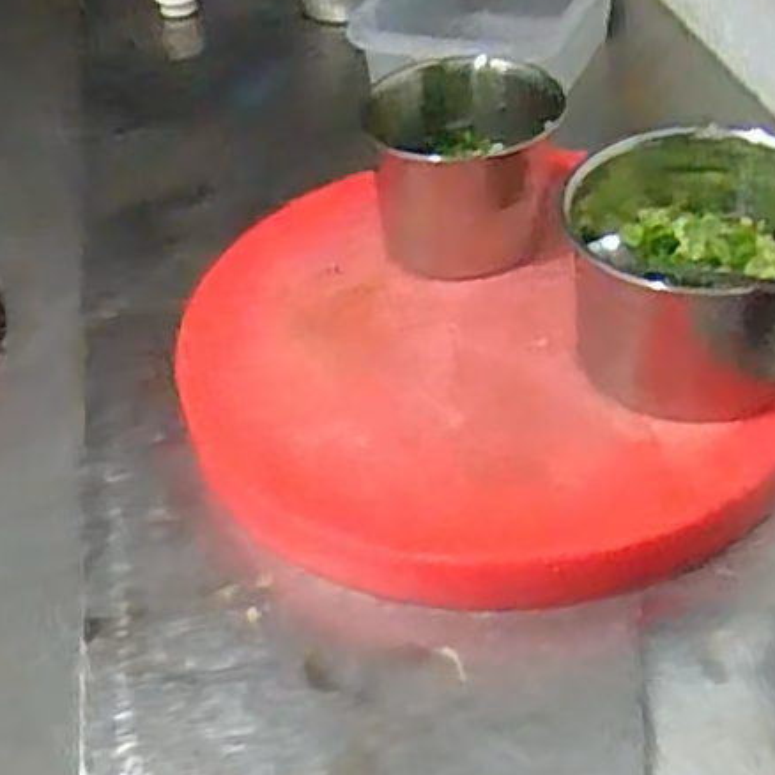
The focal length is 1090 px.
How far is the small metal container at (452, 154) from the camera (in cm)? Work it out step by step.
Opposite edges: (463, 56), (463, 281)
Real span ≈ 15.2 cm
Span in pixels = 281 - 56 = 225 px
Depth = focal length · real span / span in pixels = 1090 · 15.2 / 225 = 73.6 cm
